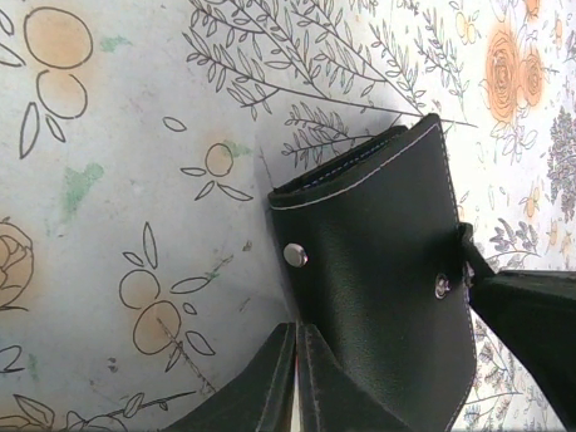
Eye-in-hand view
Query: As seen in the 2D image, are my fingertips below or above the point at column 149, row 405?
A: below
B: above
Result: B
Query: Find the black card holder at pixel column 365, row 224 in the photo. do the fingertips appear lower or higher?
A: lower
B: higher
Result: A
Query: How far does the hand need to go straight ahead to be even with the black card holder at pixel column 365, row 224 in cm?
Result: 2.0 centimetres
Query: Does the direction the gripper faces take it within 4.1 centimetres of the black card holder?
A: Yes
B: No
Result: A
